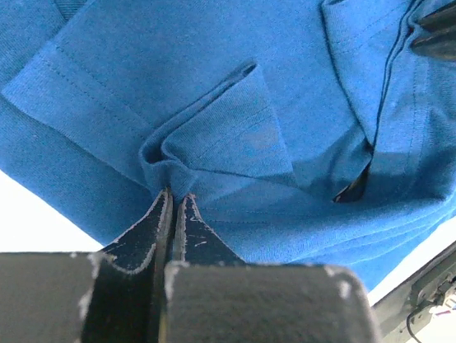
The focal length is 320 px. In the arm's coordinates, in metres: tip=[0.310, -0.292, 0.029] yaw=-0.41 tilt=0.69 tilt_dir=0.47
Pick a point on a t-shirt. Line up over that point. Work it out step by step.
T-shirt: at (201, 68)
Where the gripper would land: (173, 194)
Offset right in the image ≈ 0.014 m
Offset up in the image ≈ 0.057 m
Image right, in the arm's axes = (cos(yaw), sin(yaw)) = (cos(-0.41), sin(-0.41)) = (0.917, -0.399)
Image up, in the arm's axes = (-sin(yaw), cos(yaw)) = (0.399, 0.917)
Move = offset right · image right + offset up · image up = 0.014 · (0.917, -0.399) + 0.057 · (0.399, 0.917) = (0.036, 0.047) m
Goal = tip + move = (0.310, -0.292) + (0.036, 0.047) = (0.346, -0.245) m
Length of the move = √(0.036² + 0.047²) = 0.059 m
Already lined up (within 0.02 m)? 0.059 ≥ 0.02, so no
